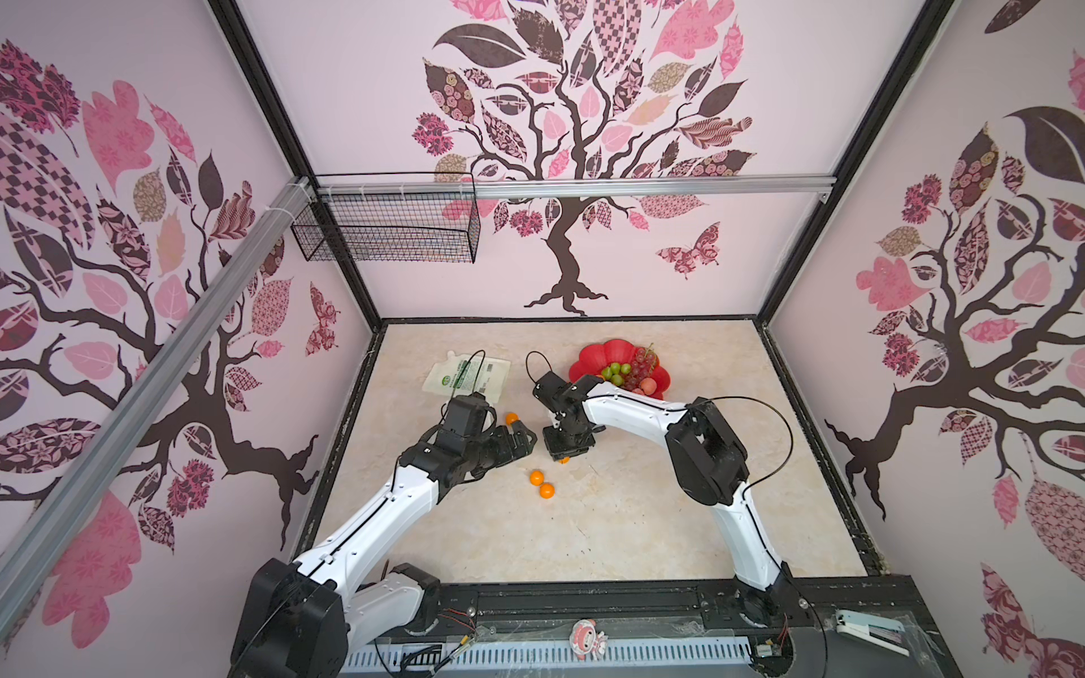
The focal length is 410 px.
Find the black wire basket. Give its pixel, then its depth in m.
(377, 227), 1.221 m
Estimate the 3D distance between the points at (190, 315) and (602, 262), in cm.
88.7
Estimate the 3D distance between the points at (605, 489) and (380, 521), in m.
0.54
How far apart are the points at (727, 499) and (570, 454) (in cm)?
36.0
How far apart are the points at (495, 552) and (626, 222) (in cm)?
82.7
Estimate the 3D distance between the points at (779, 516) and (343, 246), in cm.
120.5
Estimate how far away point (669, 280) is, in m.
1.19
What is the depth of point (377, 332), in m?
1.25
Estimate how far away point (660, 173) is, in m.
0.94
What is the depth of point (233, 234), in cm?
72.1
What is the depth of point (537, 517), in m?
0.88
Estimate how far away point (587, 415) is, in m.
0.71
